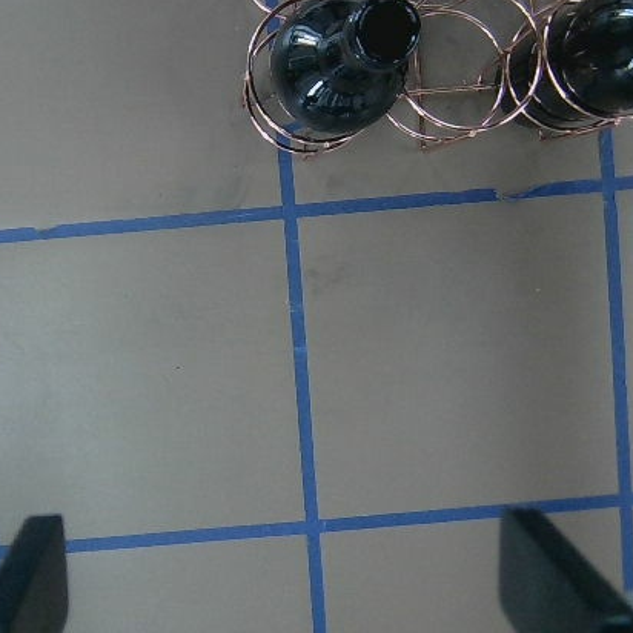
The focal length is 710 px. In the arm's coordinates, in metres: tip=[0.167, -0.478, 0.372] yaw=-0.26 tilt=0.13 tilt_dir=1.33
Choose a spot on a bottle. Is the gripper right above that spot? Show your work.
Bottle: at (360, 86)
Where the gripper would land: (244, 350)
Error right in the image ≈ 0.056 m
Error up in the image ≈ 0.145 m
Image right, in the arm's axes = (cos(yaw), sin(yaw)) = (cos(-0.26), sin(-0.26)) = (0.966, -0.257)
Image up, in the arm's axes = (-sin(yaw), cos(yaw)) = (0.257, 0.966)
Move = error right * image right + error up * image up = 0.056 * (0.966, -0.257) + 0.145 * (0.257, 0.966) = (0.091, 0.126) m
New position = tip + move = (0.167, -0.478) + (0.091, 0.126) = (0.258, -0.352) m
Length of the move = sqrt(0.091^2 + 0.126^2) = 0.155 m
Lined up (within 0.02 m)? 0.155 >= 0.02, so no
